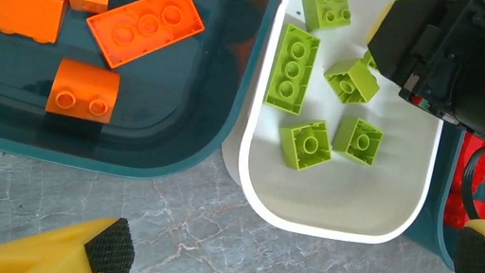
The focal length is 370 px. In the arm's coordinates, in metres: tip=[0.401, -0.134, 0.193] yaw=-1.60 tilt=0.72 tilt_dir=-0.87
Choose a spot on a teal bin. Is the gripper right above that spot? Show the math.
Teal bin: at (180, 145)
Going straight down, the gripper lands at: (174, 168)
Error right in the picture ≈ 0.013 m
Error up in the picture ≈ 0.007 m
Picture right, in the arm's axes = (cos(yaw), sin(yaw)) = (cos(-1.60), sin(-1.60)) = (-0.029, -1.000)
Picture up, in the arm's axes = (-sin(yaw), cos(yaw)) = (1.000, -0.029)
Move = error right × picture right + error up × picture up = 0.013 × (-0.029, -1.000) + 0.007 × (1.000, -0.029) = (0.007, -0.013) m
New position = tip + move = (0.401, -0.134) + (0.007, -0.013) = (0.408, -0.147) m
Length of the move = √(0.007² + (-0.013)²) = 0.015 m
Lined up (within 0.02 m)? 0.015 < 0.02, so yes
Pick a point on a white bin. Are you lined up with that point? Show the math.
White bin: at (332, 226)
Going straight down, the gripper lands at: (174, 168)
Error right in the picture ≈ 0.104 m
Error up in the picture ≈ -0.050 m
Picture right, in the arm's axes = (cos(yaw), sin(yaw)) = (cos(-1.60), sin(-1.60)) = (-0.029, -1.000)
Picture up, in the arm's axes = (-sin(yaw), cos(yaw)) = (1.000, -0.029)
Move = error right × picture right + error up × picture up = 0.104 × (-0.029, -1.000) + (-0.050) × (1.000, -0.029) = (-0.053, -0.103) m
New position = tip + move = (0.401, -0.134) + (-0.053, -0.103) = (0.348, -0.237) m
Length of the move = √((-0.053)² + (-0.103)²) = 0.116 m
Lined up (within 0.02 m)? 0.116 ≥ 0.02, so no
